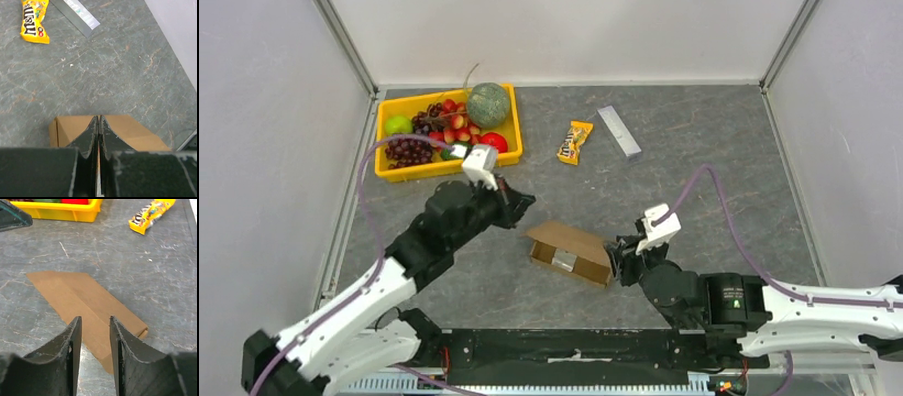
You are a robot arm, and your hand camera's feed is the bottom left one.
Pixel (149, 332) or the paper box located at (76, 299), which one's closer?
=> the paper box located at (76, 299)
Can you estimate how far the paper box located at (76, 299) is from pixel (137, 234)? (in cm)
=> About 29.7 cm apart.
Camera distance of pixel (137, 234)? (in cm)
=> Somewhere near 47.3 cm.
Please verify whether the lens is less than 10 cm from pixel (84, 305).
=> no
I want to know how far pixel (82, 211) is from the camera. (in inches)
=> The depth is 18.8 in.
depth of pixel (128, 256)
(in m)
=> Maybe 0.447 m.
